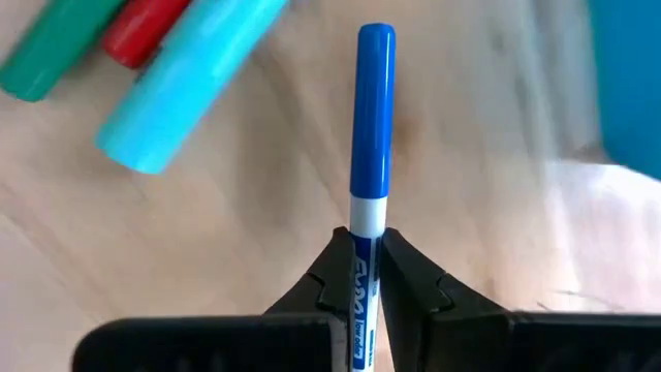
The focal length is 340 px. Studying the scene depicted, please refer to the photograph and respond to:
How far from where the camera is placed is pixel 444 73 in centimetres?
11.8

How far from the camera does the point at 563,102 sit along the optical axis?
0.133 m

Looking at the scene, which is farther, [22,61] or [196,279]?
[196,279]

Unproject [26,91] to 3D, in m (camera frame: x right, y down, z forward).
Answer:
(-0.077, -0.024, 0.084)

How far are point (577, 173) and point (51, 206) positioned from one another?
0.648 feet

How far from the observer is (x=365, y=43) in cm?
8.7

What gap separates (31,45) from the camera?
8.2cm

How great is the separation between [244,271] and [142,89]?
69 millimetres

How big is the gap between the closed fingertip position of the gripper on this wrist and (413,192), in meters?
0.033

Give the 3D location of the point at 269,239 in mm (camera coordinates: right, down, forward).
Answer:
(-22, 18, 120)

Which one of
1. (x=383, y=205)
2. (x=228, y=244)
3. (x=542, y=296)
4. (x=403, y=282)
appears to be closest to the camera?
(x=403, y=282)

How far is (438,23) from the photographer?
0.112m

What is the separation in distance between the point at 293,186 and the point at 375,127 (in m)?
0.040

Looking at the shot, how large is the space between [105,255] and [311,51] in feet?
0.305

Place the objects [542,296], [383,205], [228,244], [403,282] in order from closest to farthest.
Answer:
[403,282] < [383,205] < [228,244] < [542,296]

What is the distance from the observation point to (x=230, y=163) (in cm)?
10.9

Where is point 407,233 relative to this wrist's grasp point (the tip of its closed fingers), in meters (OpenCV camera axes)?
(0.020, 0.000, 0.025)

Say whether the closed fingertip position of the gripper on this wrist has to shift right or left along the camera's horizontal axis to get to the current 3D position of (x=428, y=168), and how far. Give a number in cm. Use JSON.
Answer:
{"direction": "right", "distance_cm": 2.6}

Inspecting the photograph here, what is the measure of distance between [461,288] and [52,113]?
0.114 m

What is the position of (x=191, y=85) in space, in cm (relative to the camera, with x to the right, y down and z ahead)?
(-3.5, -2.6, 8.5)

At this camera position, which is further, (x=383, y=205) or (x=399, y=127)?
(x=399, y=127)

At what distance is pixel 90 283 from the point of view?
0.109 m

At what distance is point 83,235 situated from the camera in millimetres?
104

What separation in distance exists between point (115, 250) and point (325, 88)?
0.086 m

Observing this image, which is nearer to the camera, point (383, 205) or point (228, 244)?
point (383, 205)

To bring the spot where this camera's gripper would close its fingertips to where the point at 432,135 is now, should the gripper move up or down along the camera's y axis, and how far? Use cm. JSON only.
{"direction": "up", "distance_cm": 3.7}

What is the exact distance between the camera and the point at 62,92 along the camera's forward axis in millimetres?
91
